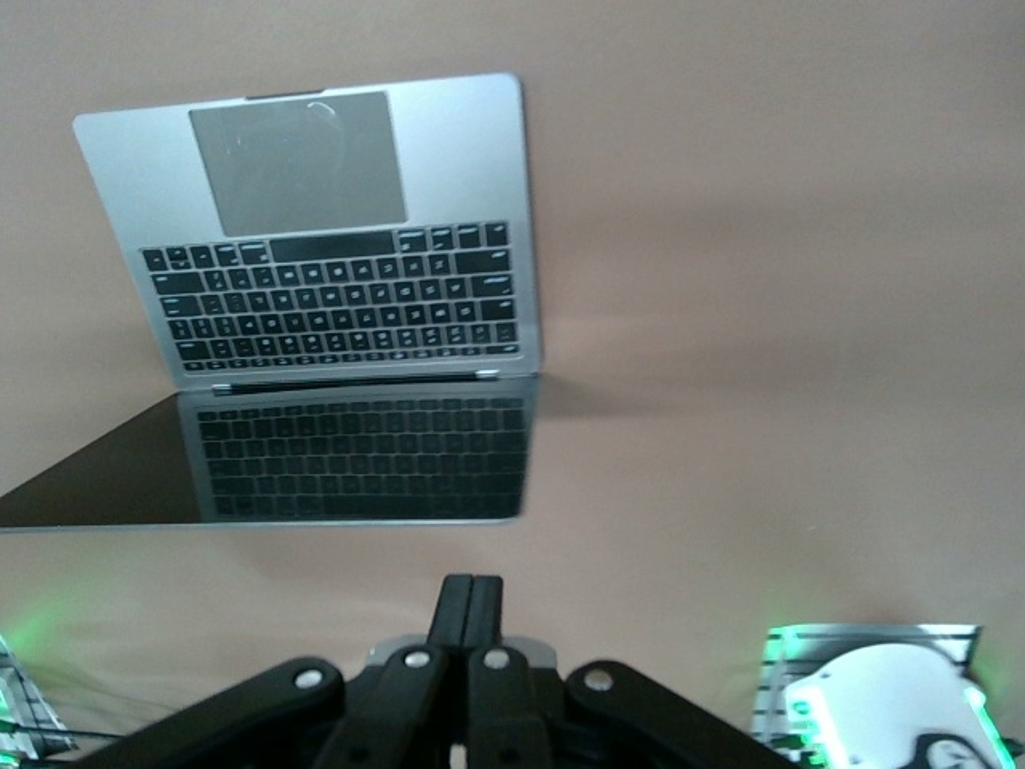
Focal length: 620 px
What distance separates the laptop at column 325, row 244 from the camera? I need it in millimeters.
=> 444 millimeters
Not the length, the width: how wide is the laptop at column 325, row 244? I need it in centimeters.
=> 30.3 centimeters
